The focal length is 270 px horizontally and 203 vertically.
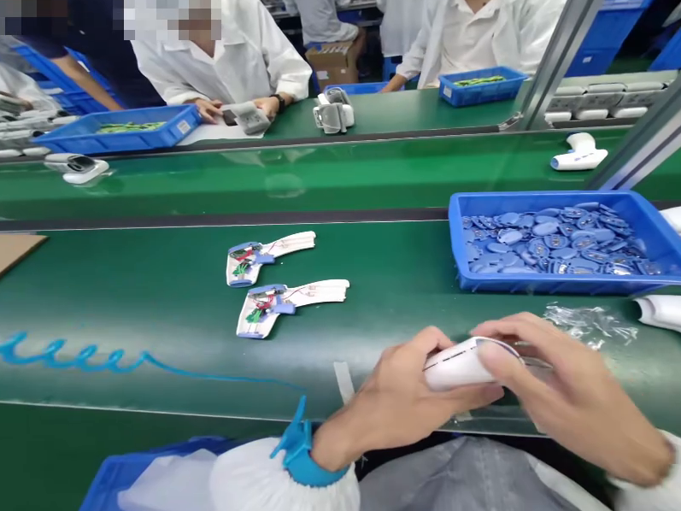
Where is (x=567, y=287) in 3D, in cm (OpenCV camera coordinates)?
(27.9, 5.3, 29.7)

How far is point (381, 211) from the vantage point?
48.7cm

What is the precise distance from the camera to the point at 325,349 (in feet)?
1.10

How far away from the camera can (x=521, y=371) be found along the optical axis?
0.16 m

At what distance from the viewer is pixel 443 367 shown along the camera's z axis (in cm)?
22.4

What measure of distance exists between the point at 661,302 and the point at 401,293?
11.49 inches

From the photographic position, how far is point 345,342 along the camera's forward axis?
13.14 inches

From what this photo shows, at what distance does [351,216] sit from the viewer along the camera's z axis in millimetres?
486

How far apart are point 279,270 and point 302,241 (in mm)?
72

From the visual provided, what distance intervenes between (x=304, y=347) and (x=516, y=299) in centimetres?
28.0

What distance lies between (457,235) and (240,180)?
3.402 feet

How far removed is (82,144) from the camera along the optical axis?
78.6 cm

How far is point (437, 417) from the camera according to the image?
0.20m

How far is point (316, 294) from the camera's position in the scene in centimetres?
37.5

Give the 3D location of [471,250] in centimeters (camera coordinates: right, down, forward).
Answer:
(19.1, -1.1, 36.5)

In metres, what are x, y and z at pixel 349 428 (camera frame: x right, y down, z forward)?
(0.008, 0.171, 0.205)

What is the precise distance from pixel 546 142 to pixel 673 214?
376 mm
